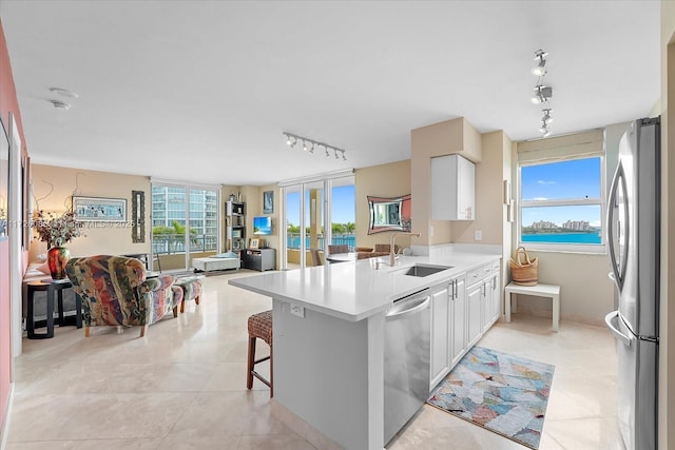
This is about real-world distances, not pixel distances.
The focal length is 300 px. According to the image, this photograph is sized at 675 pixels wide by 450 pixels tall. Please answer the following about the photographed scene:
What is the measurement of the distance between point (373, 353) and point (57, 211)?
727 cm

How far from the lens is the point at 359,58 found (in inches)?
84.2

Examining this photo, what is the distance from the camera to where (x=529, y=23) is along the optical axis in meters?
1.77

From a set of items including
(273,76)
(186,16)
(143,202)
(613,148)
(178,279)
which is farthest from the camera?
(143,202)

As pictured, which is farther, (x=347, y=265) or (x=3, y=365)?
(x=347, y=265)

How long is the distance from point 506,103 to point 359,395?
2932 mm

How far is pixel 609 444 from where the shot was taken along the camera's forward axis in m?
1.74

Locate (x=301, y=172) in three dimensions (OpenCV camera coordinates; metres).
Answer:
(-0.83, -1.20, 6.79)

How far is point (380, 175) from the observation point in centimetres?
598

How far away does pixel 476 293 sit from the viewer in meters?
2.92

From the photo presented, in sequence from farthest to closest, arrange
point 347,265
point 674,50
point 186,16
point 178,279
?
point 178,279 > point 347,265 > point 186,16 > point 674,50

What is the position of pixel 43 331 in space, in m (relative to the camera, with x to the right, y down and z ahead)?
(-3.51, 1.27, 3.57)

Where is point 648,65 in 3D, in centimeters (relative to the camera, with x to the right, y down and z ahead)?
(233, -120, 224)

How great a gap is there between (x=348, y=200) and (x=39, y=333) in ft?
17.9

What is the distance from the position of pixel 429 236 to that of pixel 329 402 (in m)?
2.31

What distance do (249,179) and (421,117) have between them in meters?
5.57

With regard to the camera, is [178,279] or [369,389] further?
[178,279]

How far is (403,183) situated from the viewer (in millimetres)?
5605

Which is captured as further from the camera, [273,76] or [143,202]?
[143,202]

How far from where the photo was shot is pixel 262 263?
8.16 m

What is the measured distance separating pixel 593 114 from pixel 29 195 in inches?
296

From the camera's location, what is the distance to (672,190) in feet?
3.96

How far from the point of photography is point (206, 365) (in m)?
2.74
